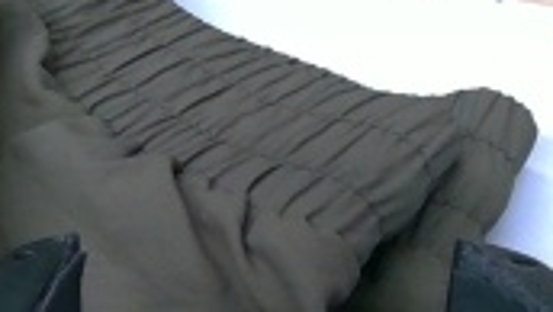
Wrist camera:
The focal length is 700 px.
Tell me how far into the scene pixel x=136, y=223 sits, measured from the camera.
It's roughly 150 mm from the lens.
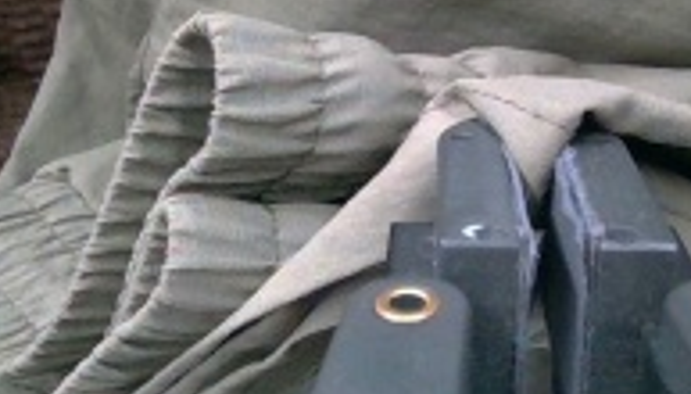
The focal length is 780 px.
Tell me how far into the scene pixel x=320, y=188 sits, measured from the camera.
It's roughly 132 mm from the lens.
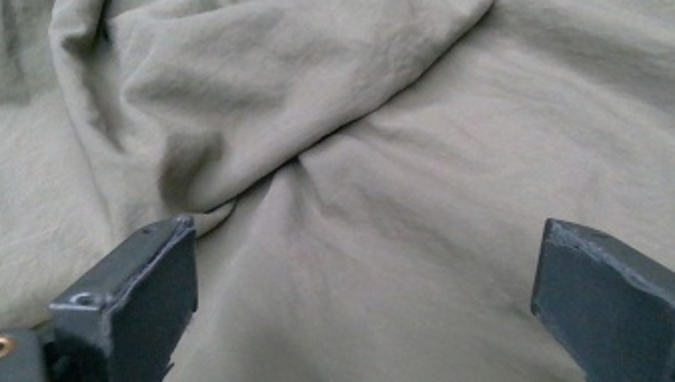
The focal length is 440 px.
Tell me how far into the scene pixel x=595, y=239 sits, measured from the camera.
It's roughly 85 mm from the lens.
